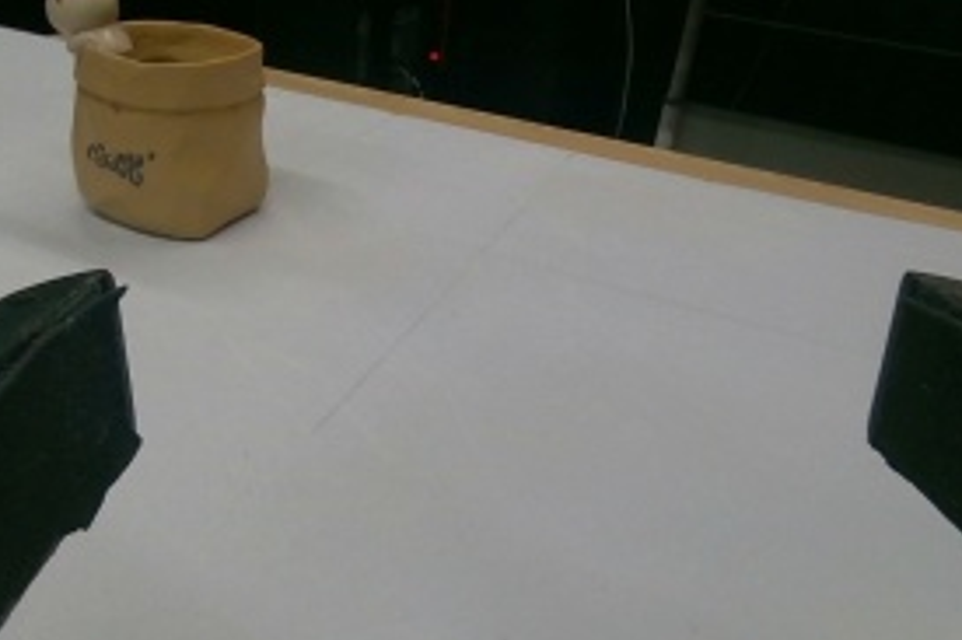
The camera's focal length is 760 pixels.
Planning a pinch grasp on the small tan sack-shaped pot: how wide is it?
Around 7.7 cm.
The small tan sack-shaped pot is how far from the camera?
Around 29.9 cm.
